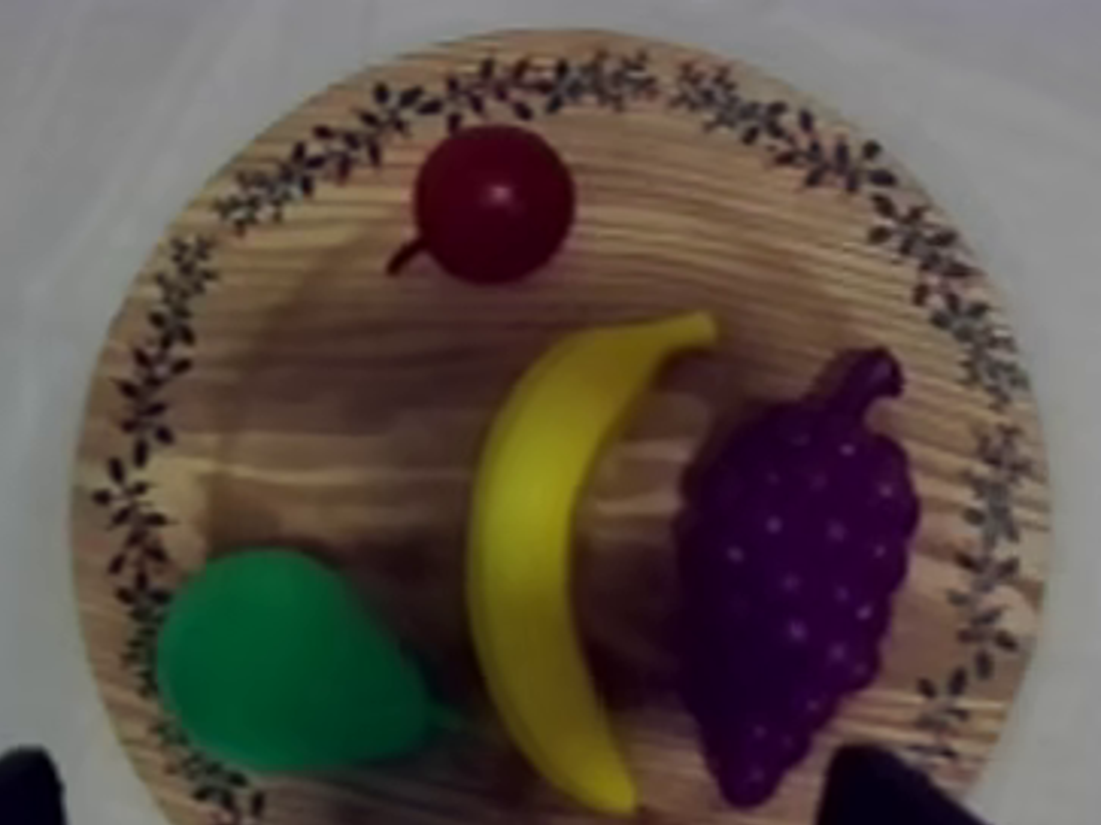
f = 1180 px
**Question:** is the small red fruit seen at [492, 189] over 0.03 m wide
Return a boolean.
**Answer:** true

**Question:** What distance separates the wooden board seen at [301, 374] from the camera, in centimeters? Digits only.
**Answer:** 36.4

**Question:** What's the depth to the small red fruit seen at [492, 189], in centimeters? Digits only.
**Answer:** 32.0

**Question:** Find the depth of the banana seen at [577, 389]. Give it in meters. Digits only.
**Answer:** 0.327

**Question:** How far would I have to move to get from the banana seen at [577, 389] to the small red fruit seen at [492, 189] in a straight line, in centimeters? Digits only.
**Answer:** 6.2

